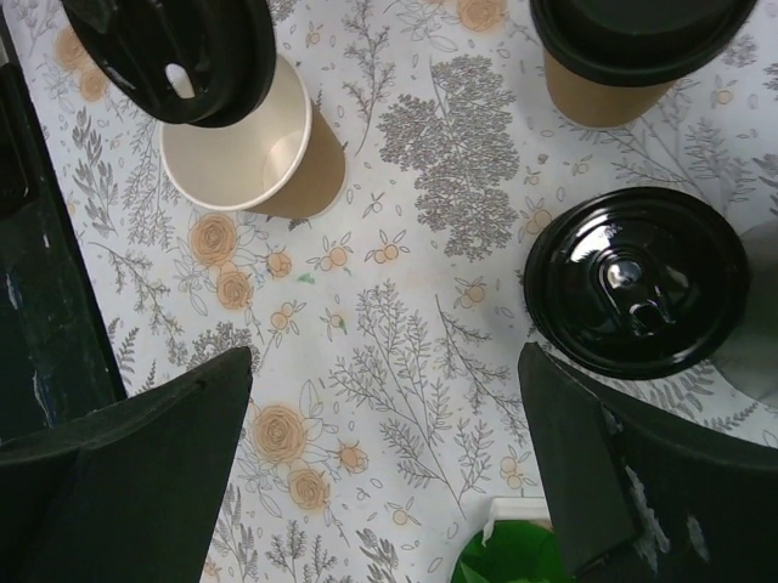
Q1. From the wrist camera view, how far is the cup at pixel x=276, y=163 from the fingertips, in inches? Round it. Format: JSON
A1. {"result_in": 9}

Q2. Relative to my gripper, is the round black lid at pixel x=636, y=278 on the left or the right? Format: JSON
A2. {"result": "right"}

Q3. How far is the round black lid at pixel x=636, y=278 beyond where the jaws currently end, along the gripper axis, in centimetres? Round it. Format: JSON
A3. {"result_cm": 7}

